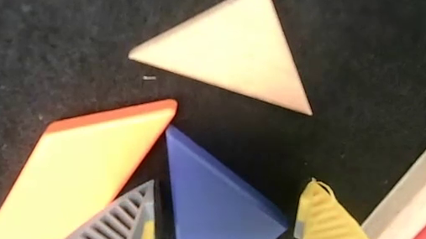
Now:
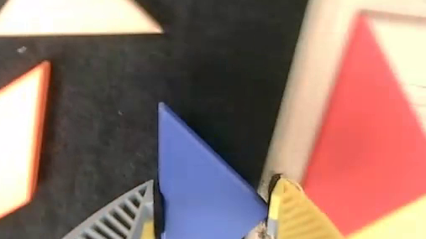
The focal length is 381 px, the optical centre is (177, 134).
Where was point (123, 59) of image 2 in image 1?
[247, 122]
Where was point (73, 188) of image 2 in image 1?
hidden
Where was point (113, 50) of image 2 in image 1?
[242, 110]
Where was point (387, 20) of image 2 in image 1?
out of view
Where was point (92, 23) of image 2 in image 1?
[247, 83]
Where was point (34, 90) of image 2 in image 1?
[152, 129]
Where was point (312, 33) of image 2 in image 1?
out of view
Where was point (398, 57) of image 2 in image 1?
out of view
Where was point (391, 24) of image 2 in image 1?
out of view
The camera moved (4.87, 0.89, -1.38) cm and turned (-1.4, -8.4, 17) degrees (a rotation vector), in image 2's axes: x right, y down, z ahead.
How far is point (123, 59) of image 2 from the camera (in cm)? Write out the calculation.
In image 1: (247, 122)
Lens distortion: small
Corrected for the turn = (247, 122) rotated by (1.4, 8.4, -17) degrees = (298, 83)
Disparity in x = 298 - 123 = 175 px
Pixels from centre = 298 - 177 = 121 px
Depth = (focal length × move right - pixels from centre × move ahead) / disparity = (381 × 4.87 - 121 × (-1.38)) / 175 = (1855.47 - (-166.98)) / 175 = 2022.45 / 175 = 11.6 cm
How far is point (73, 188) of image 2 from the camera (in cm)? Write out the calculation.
In image 1: hidden, so can't triangulate
Depth by eye ≈ 13.7 cm
